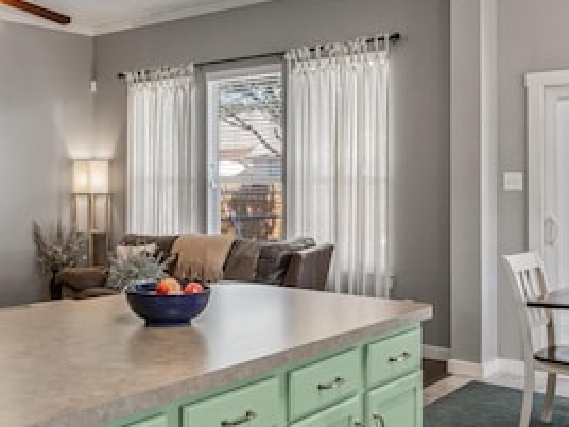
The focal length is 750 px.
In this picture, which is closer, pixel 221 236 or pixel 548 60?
pixel 548 60

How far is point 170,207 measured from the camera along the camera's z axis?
711 centimetres

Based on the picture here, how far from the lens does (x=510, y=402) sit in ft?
15.4

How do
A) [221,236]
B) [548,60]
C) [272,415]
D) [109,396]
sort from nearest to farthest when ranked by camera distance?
1. [109,396]
2. [272,415]
3. [548,60]
4. [221,236]

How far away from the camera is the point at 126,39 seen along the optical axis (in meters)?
7.49

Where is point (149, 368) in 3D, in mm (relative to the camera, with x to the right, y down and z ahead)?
(-313, 355, 1720)

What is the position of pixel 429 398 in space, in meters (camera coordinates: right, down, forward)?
(0.87, 1.12, 4.75)

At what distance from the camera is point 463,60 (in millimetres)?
5296

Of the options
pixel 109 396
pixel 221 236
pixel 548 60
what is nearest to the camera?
pixel 109 396

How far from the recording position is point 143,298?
7.28 feet

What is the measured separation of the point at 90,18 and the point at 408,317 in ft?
18.9

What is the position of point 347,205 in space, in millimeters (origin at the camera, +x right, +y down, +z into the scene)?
(482, -73, 6070)

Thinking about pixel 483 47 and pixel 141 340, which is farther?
pixel 483 47

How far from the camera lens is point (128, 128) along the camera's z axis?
741 centimetres

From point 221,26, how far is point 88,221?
240 cm

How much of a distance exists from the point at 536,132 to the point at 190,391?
4126mm

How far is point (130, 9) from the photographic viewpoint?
6993 mm

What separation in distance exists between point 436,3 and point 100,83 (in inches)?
144

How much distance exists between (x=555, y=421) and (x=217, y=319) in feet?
8.73

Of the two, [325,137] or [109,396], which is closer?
[109,396]

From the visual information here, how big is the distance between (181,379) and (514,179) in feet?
13.6

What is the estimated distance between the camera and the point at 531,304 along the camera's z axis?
155 inches

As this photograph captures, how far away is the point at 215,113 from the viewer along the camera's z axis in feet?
22.9
